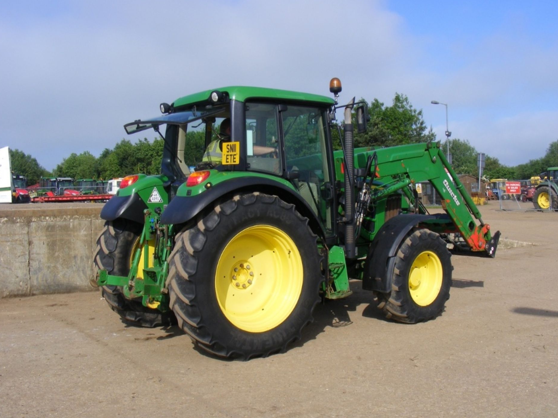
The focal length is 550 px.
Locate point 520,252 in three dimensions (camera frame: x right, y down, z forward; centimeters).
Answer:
(554, 101, 1262)

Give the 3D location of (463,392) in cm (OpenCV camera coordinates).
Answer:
(143, 142, 425)

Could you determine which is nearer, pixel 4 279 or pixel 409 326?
pixel 409 326

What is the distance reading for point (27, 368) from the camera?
194 inches

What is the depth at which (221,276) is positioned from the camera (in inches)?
204

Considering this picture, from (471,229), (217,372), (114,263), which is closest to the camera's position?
(217,372)

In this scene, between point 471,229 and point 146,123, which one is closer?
point 146,123

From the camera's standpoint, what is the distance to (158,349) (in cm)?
543

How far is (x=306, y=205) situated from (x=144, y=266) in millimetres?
1766

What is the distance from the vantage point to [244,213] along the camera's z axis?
4899mm

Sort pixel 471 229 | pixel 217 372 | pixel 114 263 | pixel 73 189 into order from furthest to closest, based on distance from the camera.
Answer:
pixel 73 189 > pixel 471 229 > pixel 114 263 > pixel 217 372

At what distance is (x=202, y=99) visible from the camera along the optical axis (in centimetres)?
564

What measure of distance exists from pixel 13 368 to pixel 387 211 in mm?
4709

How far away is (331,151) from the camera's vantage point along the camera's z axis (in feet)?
20.0

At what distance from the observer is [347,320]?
21.6 feet

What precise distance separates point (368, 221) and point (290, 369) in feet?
9.21

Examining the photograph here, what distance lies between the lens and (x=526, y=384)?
4.40m

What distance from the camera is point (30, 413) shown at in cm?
393

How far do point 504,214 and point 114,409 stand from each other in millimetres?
25847

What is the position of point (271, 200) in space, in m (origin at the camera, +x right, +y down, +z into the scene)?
(-0.07, -0.08, 5.07)

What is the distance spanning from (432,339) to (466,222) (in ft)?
8.16

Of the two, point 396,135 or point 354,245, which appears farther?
point 396,135

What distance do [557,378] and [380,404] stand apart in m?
1.61
